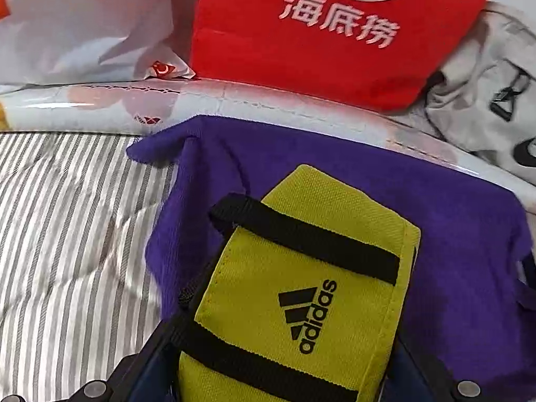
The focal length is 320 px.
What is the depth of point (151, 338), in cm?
9.5
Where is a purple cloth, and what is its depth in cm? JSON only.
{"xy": [470, 310], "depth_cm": 23.2}
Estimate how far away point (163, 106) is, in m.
0.192
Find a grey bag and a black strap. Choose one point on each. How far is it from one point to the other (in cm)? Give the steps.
Grey bag: pixel (502, 100), depth ≈ 25.7 cm
Black strap: pixel (322, 244), depth ≈ 10.7 cm
Difference in the image plane ≈ 26.7 cm
Depth difference = 25.7 − 10.7 = 15.0 cm
Distance = √(difference in the image plane² + depth difference²) = √(26.7² + 15.0²) = 30.6 cm
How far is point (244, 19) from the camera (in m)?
0.208
